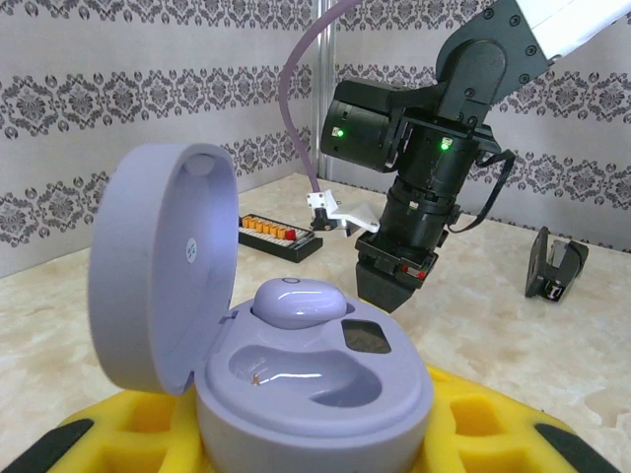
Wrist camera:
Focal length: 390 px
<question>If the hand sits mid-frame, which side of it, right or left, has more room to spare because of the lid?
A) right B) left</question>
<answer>A)</answer>
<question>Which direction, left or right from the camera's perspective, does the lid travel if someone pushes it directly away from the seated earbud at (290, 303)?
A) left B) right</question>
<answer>A)</answer>
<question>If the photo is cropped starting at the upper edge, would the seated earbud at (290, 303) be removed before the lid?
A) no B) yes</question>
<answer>A)</answer>
